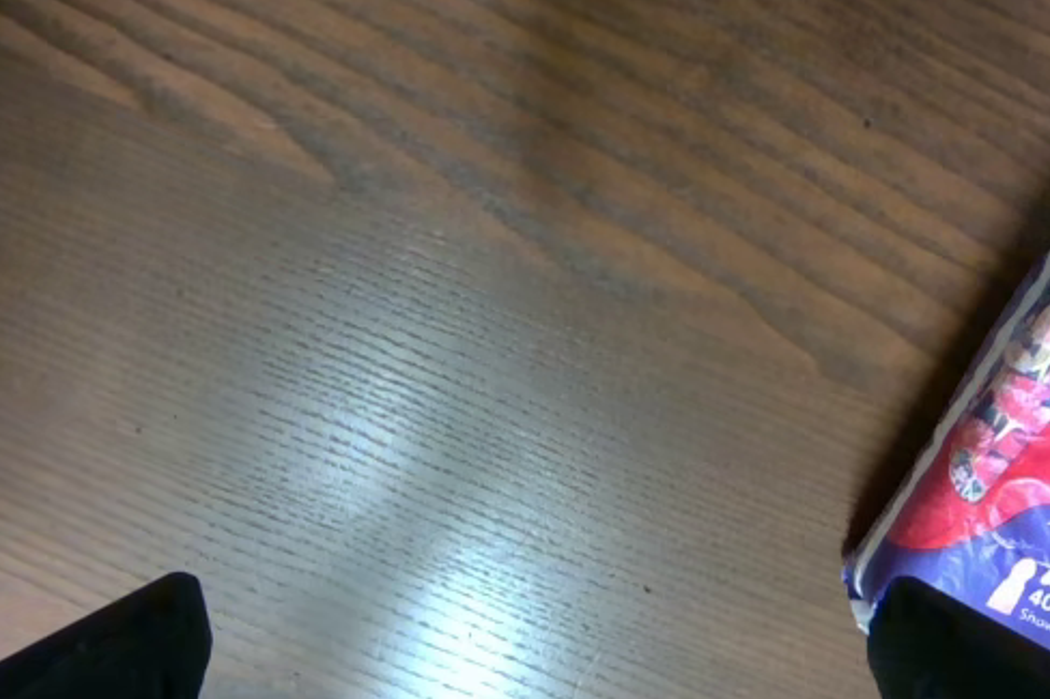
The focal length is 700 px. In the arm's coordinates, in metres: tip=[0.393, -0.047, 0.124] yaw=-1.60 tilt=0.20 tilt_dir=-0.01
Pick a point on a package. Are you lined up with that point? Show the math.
Package: at (1048, 519)
Where the gripper would land: (530, 371)
Error right in the picture ≈ 0.130 m
Error up in the picture ≈ -0.022 m
Picture right, in the arm's axes = (cos(yaw), sin(yaw)) = (cos(-1.60), sin(-1.60)) = (-0.029, -1.000)
Picture up, in the arm's axes = (-sin(yaw), cos(yaw)) = (1.000, -0.029)
Move = error right × picture right + error up × picture up = 0.130 × (-0.029, -1.000) + (-0.022) × (1.000, -0.029) = (-0.026, -0.129) m
Target = tip + move = (0.393, -0.047) + (-0.026, -0.129) = (0.367, -0.176) m
Length of the move = √((-0.026)² + (-0.129)²) = 0.132 m
Lined up (within 0.02 m)? 0.132 ≥ 0.02, so no
